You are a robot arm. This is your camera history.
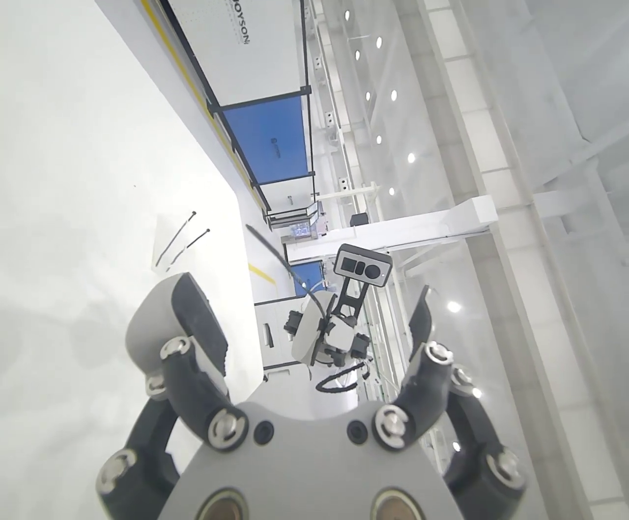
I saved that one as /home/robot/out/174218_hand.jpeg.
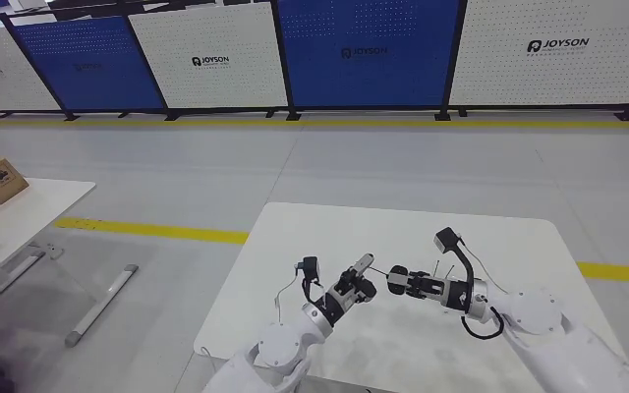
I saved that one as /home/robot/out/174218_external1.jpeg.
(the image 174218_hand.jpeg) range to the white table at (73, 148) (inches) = 8
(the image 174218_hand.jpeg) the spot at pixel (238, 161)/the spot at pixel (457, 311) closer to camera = spot at pixel (238, 161)
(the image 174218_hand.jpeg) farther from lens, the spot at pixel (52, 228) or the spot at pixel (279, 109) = spot at pixel (279, 109)
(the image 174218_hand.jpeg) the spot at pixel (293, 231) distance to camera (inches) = 144
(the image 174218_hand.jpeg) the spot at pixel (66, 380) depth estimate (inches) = 7
